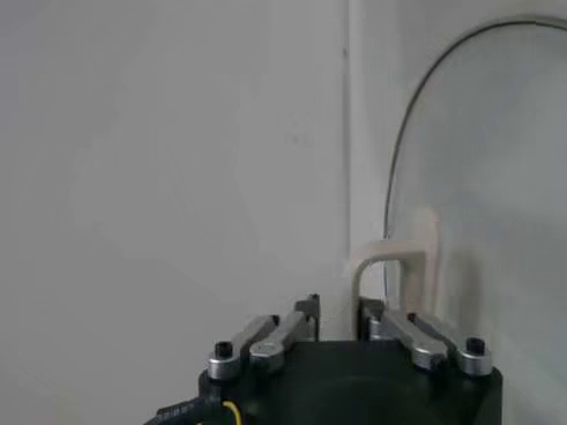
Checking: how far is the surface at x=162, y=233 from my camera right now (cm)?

50.7

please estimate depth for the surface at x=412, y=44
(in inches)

10.6

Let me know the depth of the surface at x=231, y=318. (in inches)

21.1

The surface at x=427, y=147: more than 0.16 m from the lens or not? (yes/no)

yes

